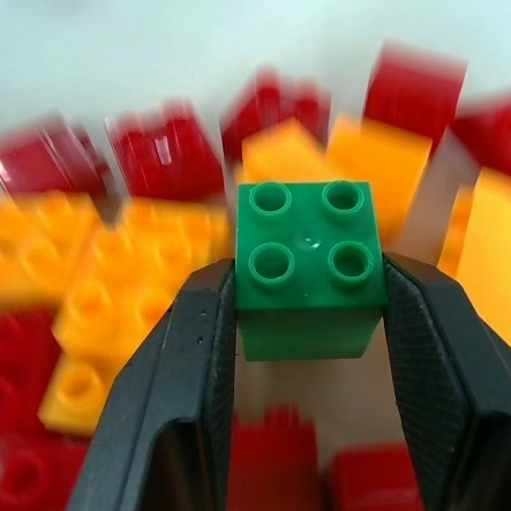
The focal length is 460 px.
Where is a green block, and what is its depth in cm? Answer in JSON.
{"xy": [307, 263], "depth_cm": 9.1}
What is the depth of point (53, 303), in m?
0.111
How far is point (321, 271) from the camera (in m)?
0.090
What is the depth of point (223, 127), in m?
0.151
